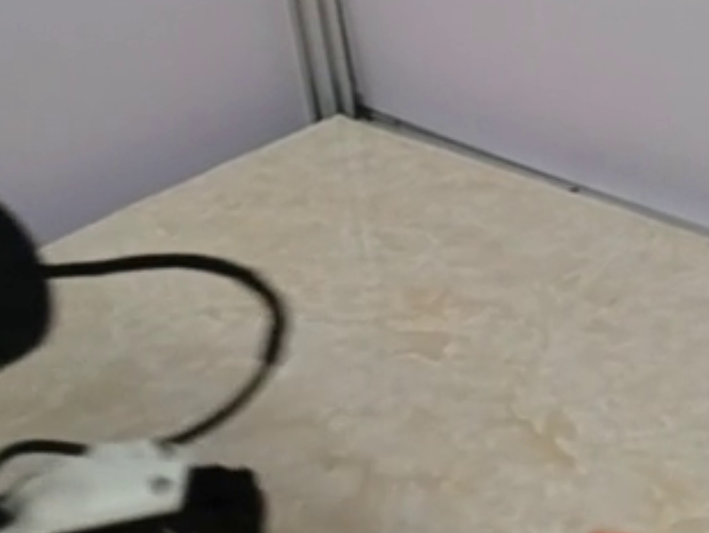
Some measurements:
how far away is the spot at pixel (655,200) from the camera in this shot 795 mm
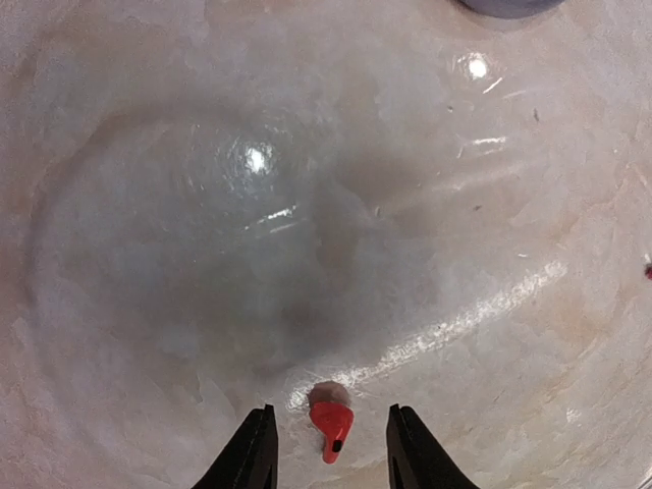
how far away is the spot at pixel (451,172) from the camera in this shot 118 mm
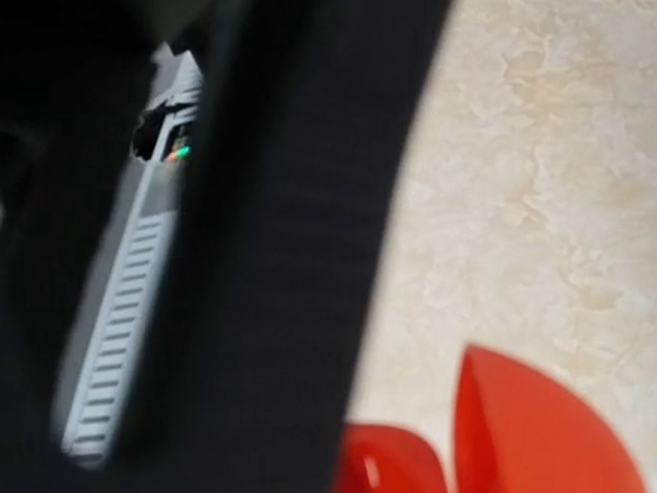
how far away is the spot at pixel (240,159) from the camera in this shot 39 mm
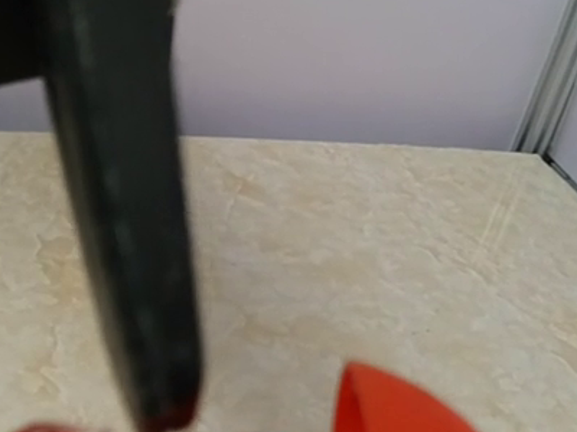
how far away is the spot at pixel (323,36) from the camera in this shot 768 mm
